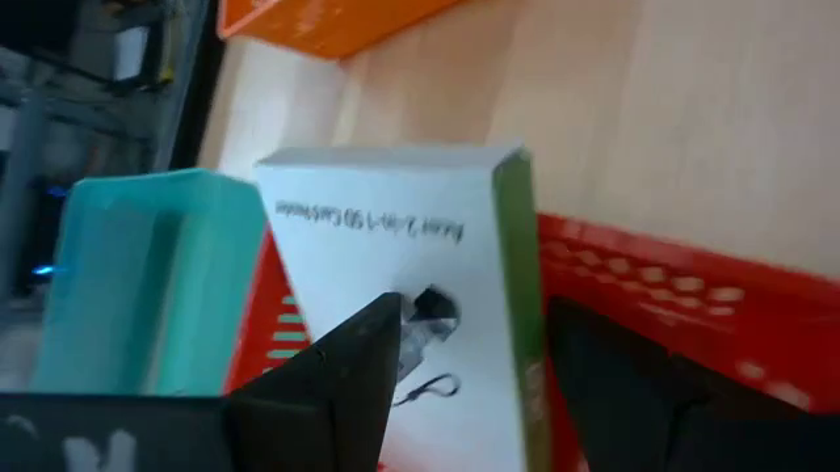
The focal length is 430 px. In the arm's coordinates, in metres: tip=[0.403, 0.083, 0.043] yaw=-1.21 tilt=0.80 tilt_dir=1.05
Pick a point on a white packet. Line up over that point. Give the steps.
White packet: at (393, 262)
Going straight down, the gripper lands at: (463, 314)
Offset right in the image ≈ -0.009 m
Offset up in the image ≈ 0.012 m
Image right, in the arm's axes = (cos(yaw), sin(yaw)) = (cos(-1.21), sin(-1.21)) = (0.353, -0.936)
Image up, in the arm's axes = (-sin(yaw), cos(yaw)) = (0.936, 0.353)
Move = offset right × image right + offset up × image up = -0.009 × (0.353, -0.936) + 0.012 × (0.936, 0.353) = (0.008, 0.013) m
Goal = tip + move = (0.403, 0.083) + (0.008, 0.013) = (0.411, 0.096) m
Length of the move = √(0.008² + 0.013²) = 0.015 m
Lined up before the move (within 0.02 m)? 0.015 < 0.02, so yes
